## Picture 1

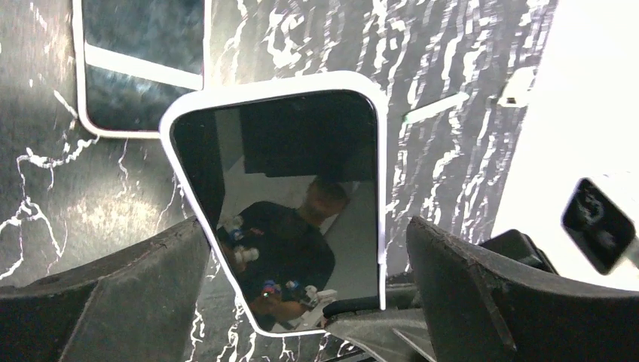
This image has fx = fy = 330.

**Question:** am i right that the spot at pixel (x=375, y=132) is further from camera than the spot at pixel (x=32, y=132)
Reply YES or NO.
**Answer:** NO

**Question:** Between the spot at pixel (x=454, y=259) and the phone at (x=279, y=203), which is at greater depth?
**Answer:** The phone at (x=279, y=203)

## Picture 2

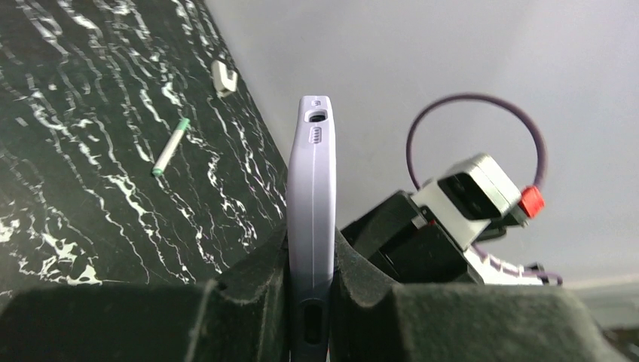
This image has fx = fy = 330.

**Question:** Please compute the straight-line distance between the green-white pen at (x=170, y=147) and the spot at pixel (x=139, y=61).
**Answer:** 141 mm

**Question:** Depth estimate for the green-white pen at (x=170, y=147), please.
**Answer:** 481 mm

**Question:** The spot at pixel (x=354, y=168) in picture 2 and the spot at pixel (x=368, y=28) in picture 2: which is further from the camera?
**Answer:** The spot at pixel (x=354, y=168) in picture 2

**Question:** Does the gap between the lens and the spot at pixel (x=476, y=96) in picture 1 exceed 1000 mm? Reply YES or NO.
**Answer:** NO

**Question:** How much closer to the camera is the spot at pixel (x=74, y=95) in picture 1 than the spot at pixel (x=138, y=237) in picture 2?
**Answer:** 208 mm

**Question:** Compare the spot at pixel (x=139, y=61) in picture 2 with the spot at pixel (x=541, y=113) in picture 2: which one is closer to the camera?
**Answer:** The spot at pixel (x=139, y=61) in picture 2

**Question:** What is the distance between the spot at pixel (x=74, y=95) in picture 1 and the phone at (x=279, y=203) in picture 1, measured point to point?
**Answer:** 159 mm

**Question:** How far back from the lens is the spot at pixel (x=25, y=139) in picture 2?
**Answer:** 329 mm

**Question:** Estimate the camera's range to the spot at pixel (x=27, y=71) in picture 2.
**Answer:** 351 mm

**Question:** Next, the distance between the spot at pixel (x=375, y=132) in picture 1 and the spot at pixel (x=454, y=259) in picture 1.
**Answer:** 47 mm

